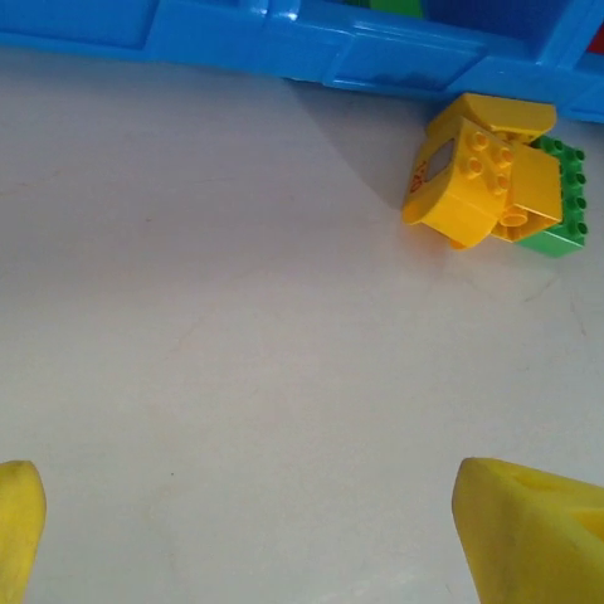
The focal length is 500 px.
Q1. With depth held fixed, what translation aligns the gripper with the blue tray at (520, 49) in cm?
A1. right: 13.3 cm; up: 7.9 cm

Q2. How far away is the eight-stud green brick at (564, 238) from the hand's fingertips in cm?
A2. 25.7 cm

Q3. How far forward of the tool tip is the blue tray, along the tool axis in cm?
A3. 19.9 cm

